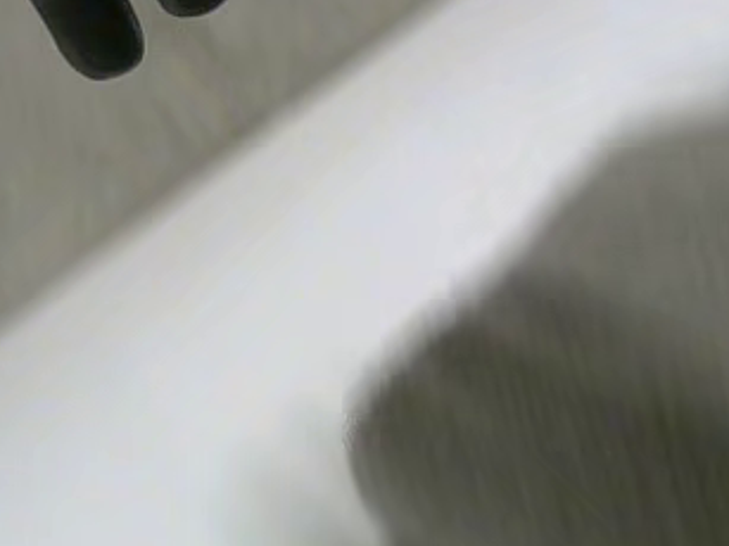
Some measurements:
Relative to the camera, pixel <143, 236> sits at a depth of 52.4 cm.
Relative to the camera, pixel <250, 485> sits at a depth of 28.6 cm.
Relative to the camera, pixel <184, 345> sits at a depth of 38.4 cm.
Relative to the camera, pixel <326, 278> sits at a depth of 36.2 cm.
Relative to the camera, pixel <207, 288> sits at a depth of 41.6 cm.
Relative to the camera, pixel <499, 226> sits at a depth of 32.3 cm.
